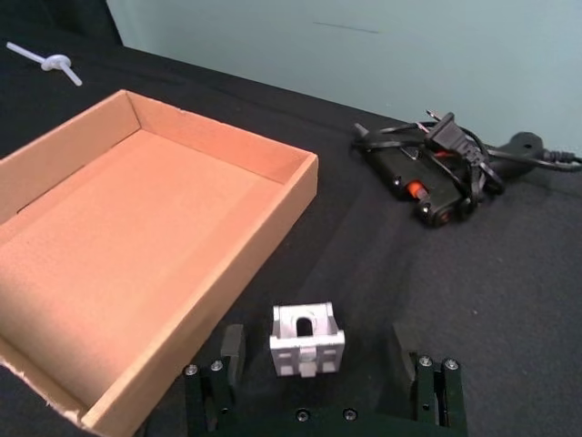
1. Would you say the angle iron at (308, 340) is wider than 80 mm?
nope
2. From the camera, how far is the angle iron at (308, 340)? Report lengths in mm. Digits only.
167
